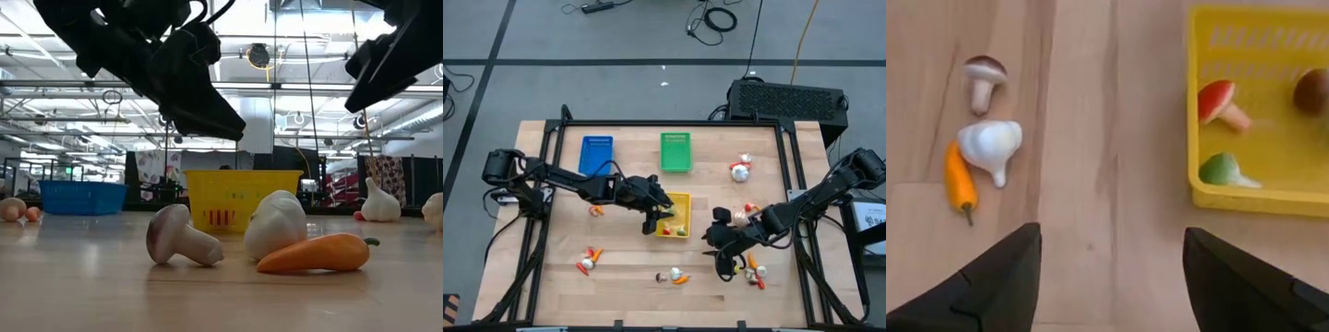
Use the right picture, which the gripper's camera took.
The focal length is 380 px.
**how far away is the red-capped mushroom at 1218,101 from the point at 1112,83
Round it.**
The distance is about 7 centimeters.

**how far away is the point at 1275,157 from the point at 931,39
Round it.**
The distance is about 25 centimeters.

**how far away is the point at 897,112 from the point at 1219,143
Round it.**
The distance is about 21 centimeters.

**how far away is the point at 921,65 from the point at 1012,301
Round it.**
The distance is about 25 centimeters.

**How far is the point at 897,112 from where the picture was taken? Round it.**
That's 25 centimeters.

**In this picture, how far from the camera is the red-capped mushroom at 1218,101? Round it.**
It's roughly 23 centimeters from the lens.

